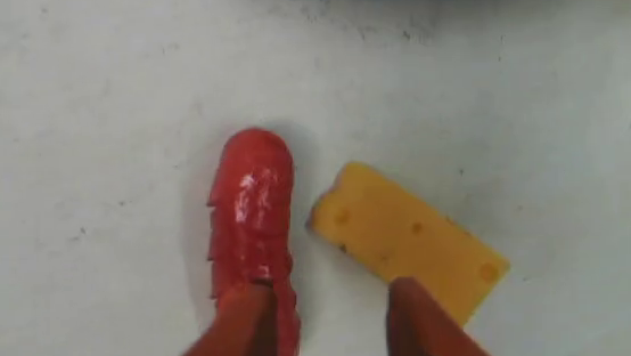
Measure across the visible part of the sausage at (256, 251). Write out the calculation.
Physical size ~ 2.7 cm
Opposite edges: (208, 253), (288, 250)
Size in the image = sqrt((288 - 208)**2 + (253 - 250)**2) = 80 px
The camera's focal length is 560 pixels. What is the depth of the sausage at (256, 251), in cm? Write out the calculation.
Distance = focal length * physical size / size in the image = 560 * 2.7 / 80 = 18.9 cm
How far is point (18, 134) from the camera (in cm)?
17.3
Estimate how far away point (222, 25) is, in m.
0.192
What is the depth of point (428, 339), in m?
0.090
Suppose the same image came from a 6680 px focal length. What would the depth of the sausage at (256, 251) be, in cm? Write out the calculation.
Distance = focal length * physical size / size in the image = 6680 * 2.7 / 80 = 225.4 cm
